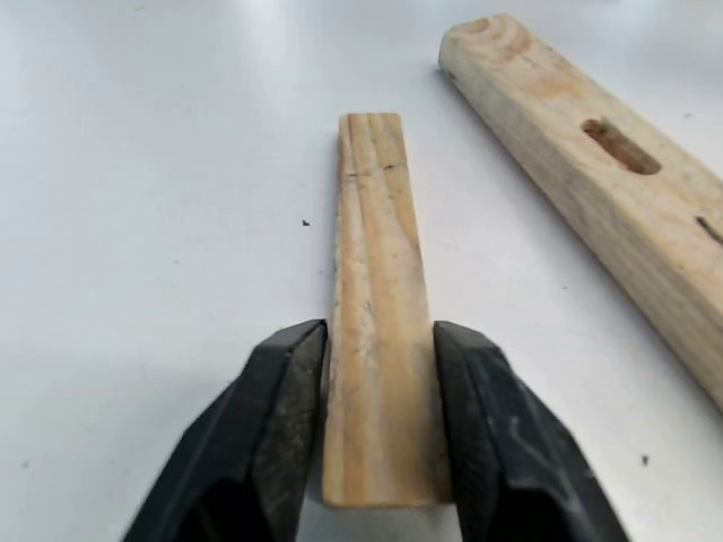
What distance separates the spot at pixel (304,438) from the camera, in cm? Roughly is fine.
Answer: About 8 centimeters.
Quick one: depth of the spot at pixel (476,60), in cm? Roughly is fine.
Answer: Approximately 16 centimeters.
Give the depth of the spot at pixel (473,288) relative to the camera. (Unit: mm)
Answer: About 119 millimeters.
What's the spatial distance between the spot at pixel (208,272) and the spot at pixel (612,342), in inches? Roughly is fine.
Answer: Approximately 5 inches.
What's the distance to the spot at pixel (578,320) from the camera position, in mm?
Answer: Close to 110 millimeters.
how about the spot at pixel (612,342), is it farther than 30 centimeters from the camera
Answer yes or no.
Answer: no
